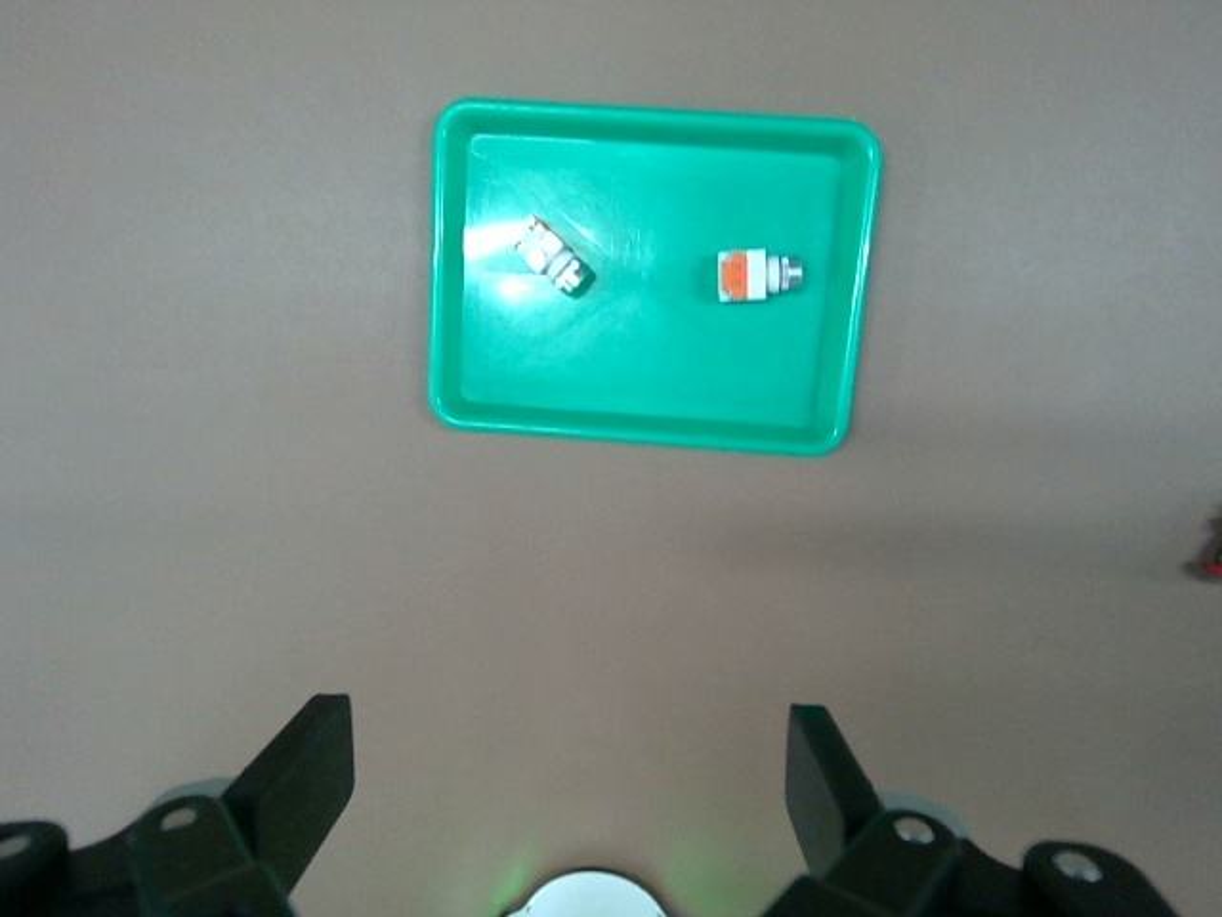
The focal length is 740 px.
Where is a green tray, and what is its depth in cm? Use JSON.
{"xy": [638, 362], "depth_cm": 61.0}
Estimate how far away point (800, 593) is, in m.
0.64
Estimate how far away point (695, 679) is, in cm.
66.4
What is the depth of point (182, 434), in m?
0.64
